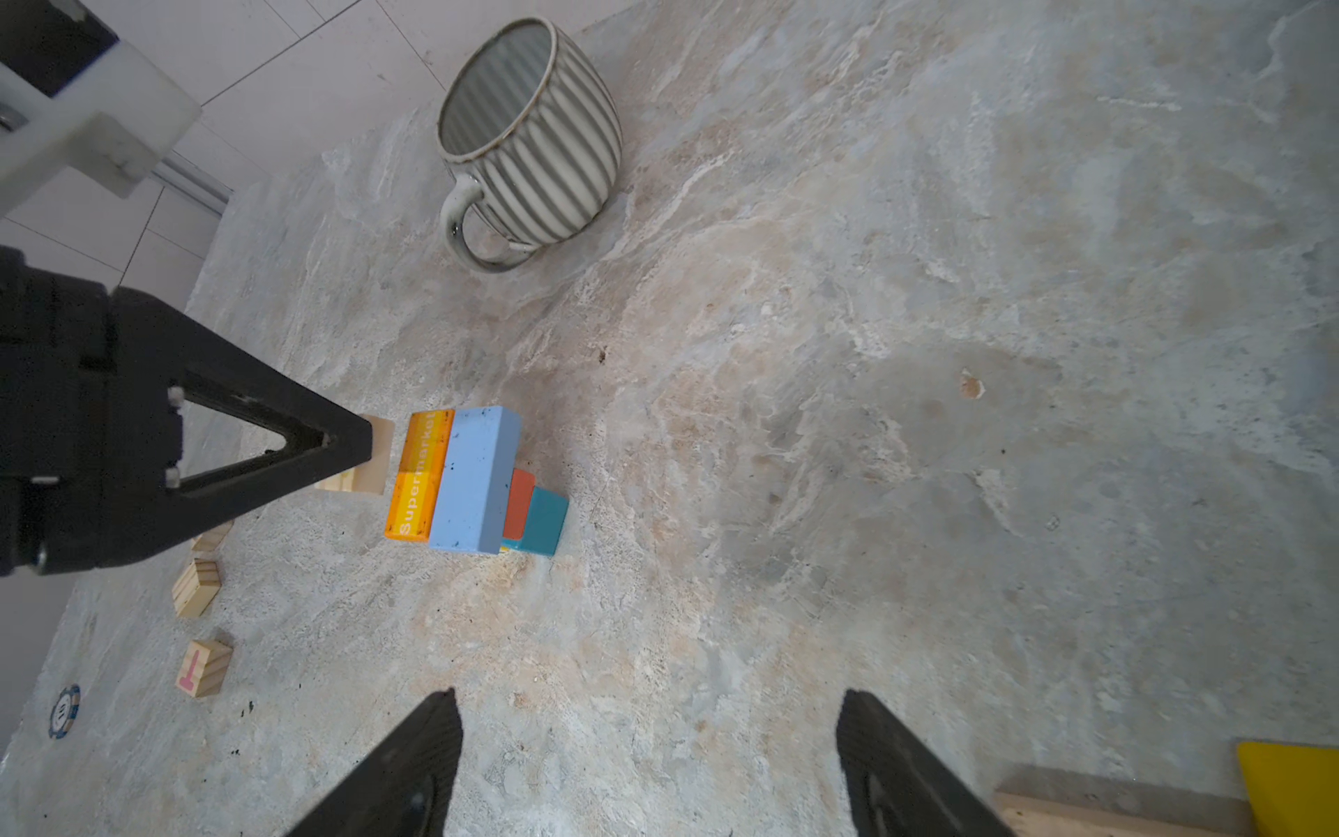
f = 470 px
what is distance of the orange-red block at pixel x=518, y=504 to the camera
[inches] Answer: about 8.6 inches
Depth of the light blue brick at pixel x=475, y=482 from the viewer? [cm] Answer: about 20.2 centimetres
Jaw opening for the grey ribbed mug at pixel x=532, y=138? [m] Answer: about 0.095 metres
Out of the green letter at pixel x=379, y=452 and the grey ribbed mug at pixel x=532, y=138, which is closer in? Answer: the green letter
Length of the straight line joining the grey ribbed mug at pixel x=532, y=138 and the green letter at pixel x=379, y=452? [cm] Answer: about 16.4 centimetres
